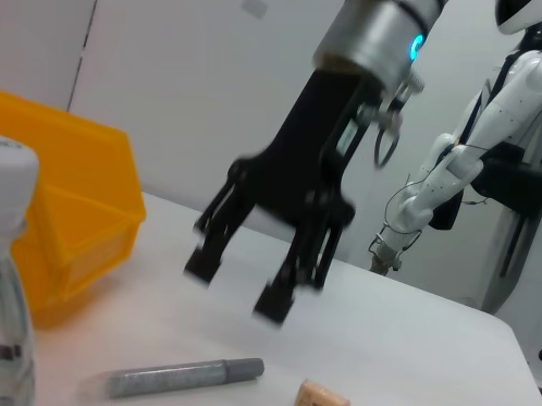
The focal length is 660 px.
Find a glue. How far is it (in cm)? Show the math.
Position in the image: (182, 377)
Opposite edges: (79, 389), (264, 368)
Size in the image = √((264 - 79)² + (389 - 368)²) = 186 px
Actual size ≈ 12.3 cm
Depth = focal length · actual size / size in the image = 660 · 12.3 / 186 = 43.6 cm
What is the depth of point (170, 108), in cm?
83.6
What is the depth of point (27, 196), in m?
0.162
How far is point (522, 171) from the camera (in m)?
1.893
